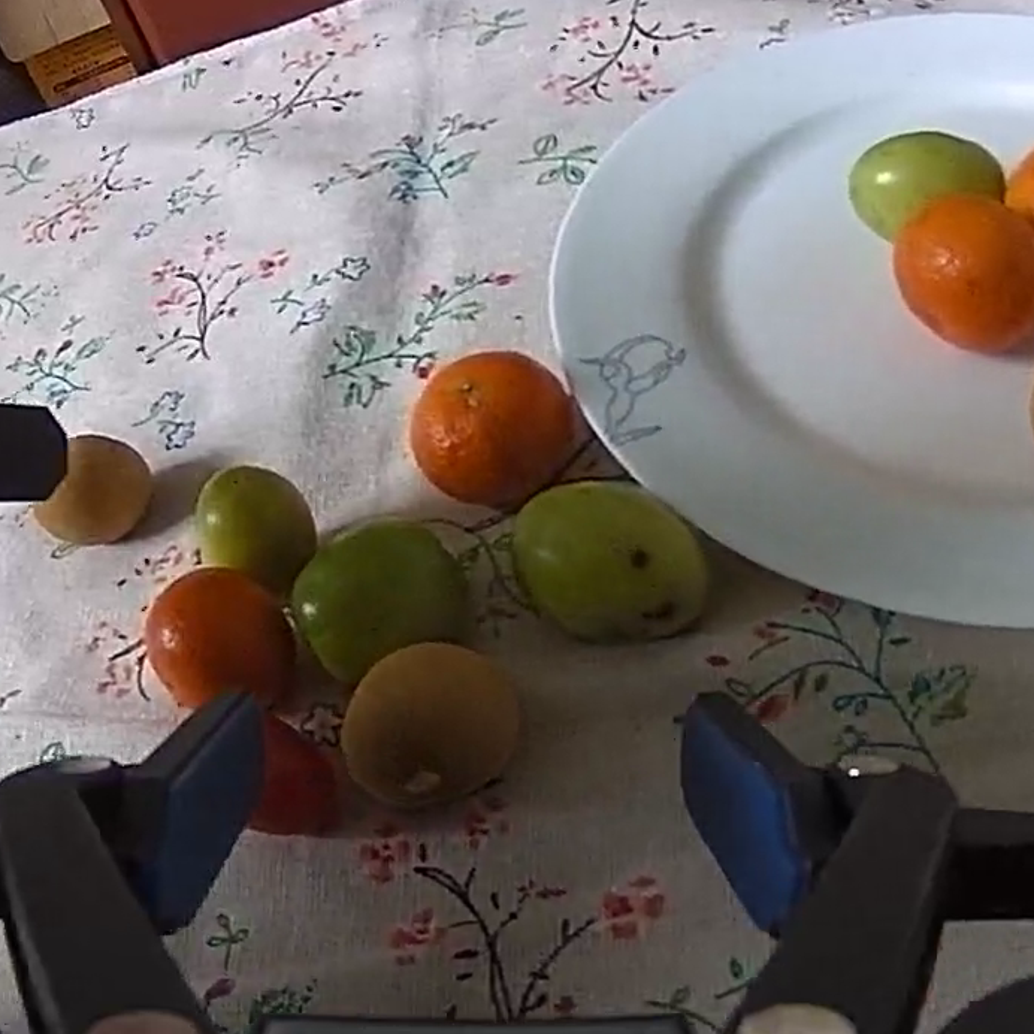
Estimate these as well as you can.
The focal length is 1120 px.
**Question:** which way does the floral cloth at x=221, y=259 need to move to get to the white plate at x=744, y=354? left or right?
**Answer:** Right.

**Question:** To end up at the green fruit at x=611, y=564, should the floral cloth at x=221, y=259 be nudged left or right?
**Answer:** Right.

**Question:** From this view, does the brownish round fruit at x=428, y=725 appear narrower than 1.3 centimeters? (Y/N)
**Answer:** N.

**Question:** Which direction in the image, down or up, should the brownish round fruit at x=428, y=725 be moved toward the white plate at x=744, y=354?
**Answer:** Up.

